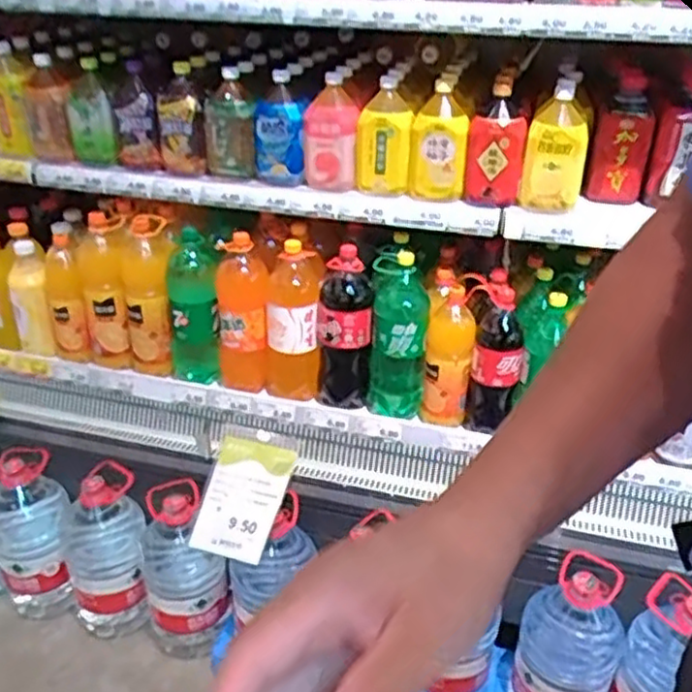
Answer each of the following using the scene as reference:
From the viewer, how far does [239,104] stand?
1.20m

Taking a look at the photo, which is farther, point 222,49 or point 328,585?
point 222,49

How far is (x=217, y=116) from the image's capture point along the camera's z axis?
120.5 cm

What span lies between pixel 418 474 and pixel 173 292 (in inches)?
21.55

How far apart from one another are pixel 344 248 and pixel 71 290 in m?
0.56

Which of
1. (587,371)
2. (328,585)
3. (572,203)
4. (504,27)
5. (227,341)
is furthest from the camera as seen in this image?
(227,341)

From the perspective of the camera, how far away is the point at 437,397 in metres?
1.28

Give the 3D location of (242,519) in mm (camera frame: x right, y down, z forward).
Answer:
(-168, 281, 1169)

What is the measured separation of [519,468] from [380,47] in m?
1.14

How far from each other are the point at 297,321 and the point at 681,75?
29.34 inches

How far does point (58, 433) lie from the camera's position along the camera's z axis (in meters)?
1.39

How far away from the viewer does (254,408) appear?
4.503ft

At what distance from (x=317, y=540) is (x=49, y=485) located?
55.5 centimetres

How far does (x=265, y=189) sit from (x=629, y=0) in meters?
0.62

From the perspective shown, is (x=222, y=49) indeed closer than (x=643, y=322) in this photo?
No

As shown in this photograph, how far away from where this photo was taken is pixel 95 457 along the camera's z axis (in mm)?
1338

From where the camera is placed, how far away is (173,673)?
4.232 ft

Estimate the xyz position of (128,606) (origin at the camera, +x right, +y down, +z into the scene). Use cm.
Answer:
(-40.1, 48.0, 132.5)

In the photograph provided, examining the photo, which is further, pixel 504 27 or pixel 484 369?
pixel 484 369

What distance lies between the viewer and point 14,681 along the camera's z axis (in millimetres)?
1275

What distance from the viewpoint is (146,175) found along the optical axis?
4.178 ft

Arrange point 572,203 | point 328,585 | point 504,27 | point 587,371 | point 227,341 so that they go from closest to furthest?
point 328,585, point 587,371, point 504,27, point 572,203, point 227,341

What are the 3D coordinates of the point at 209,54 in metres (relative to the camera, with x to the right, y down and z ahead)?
(-0.238, -0.510, 1.258)
